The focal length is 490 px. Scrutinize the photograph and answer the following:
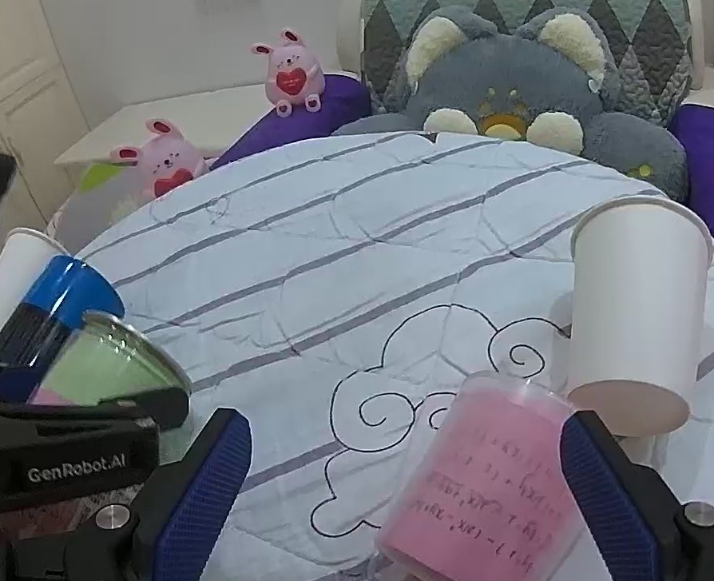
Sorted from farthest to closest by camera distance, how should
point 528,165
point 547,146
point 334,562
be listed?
1. point 547,146
2. point 528,165
3. point 334,562

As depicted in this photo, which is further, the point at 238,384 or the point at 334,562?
the point at 238,384

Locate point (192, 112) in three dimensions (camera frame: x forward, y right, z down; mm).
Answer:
(1353, -501, -527)

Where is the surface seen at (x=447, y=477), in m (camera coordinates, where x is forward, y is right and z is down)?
(0.140, 0.027, 0.057)

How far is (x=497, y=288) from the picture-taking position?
0.864 feet

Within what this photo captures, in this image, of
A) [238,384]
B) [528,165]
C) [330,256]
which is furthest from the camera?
[528,165]

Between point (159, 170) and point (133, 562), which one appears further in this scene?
point (159, 170)

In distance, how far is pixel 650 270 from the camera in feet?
0.561

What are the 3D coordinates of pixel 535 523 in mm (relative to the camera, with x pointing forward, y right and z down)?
(125, 50, 68)

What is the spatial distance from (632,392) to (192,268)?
0.938 feet

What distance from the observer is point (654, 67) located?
71.1cm

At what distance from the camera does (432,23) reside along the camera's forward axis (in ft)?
2.660

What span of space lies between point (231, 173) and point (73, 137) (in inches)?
70.68

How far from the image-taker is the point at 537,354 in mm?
226

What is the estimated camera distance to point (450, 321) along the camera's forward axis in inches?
9.99

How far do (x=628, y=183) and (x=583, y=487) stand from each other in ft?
0.939

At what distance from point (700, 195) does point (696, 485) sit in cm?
53.6

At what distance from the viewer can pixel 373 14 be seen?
2.983 ft

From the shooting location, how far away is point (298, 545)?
184 millimetres

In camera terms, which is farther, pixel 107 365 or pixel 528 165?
pixel 528 165

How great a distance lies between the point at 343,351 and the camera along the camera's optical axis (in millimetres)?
256

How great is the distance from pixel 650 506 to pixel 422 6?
3.260 feet

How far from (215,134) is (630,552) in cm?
125.9
